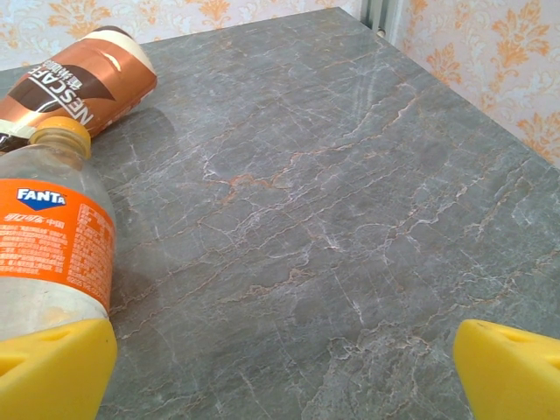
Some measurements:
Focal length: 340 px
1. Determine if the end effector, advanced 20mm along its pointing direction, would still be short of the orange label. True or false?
True
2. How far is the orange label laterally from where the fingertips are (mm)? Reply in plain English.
Roughly 91mm left for the orange label.
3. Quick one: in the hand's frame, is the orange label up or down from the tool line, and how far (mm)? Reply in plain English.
4mm up in the wrist view.
